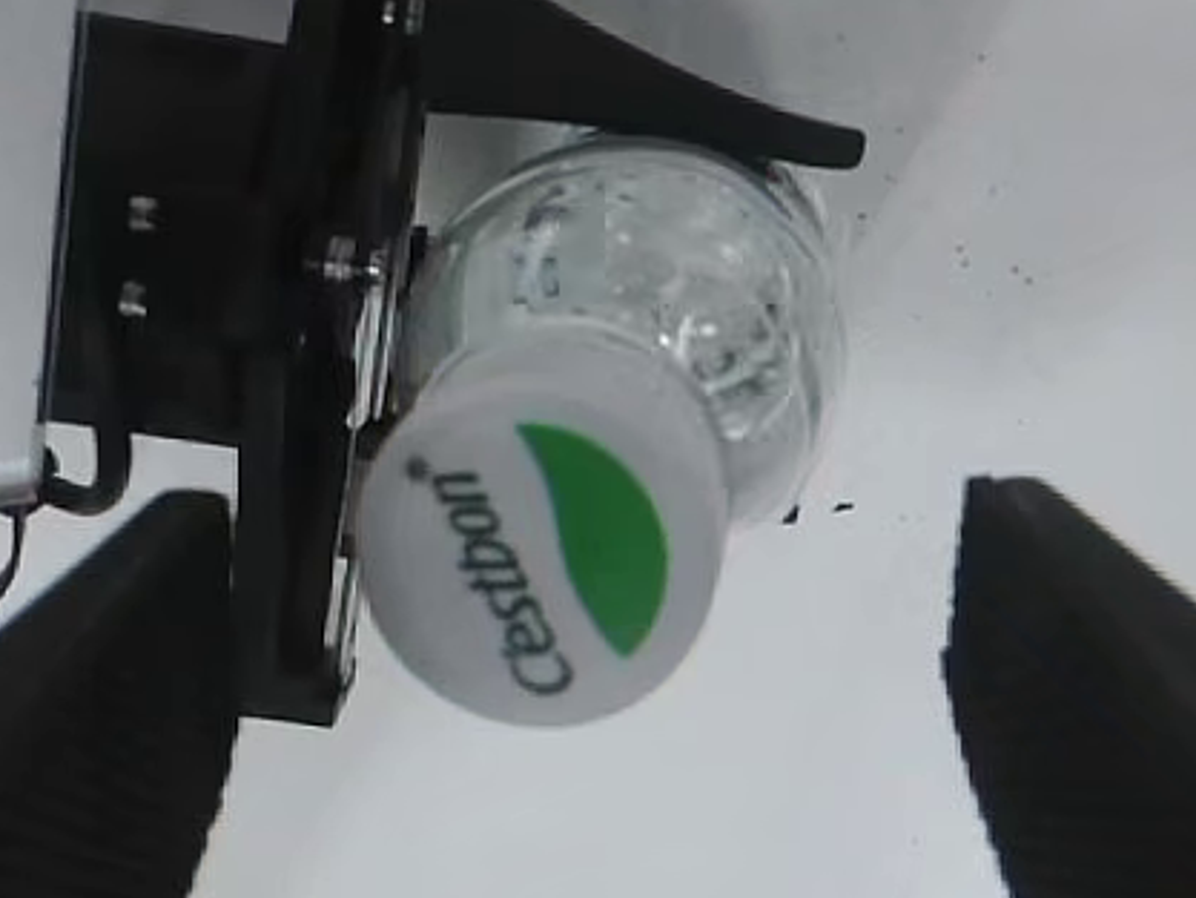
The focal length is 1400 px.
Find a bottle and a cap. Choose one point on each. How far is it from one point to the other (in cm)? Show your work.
Bottle: pixel (620, 362), depth ≈ 12.7 cm
Cap: pixel (543, 506), depth ≈ 11.9 cm
Difference in the image plane ≈ 1.3 cm
Depth difference = 12.7 − 11.9 = 0.8 cm
Straight-line distance = √(difference in the image plane² + depth difference²) = √(1.3² + 0.8²) = 1.5 cm
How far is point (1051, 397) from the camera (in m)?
0.288
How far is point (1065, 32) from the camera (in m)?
0.272
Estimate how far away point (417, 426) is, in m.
0.120
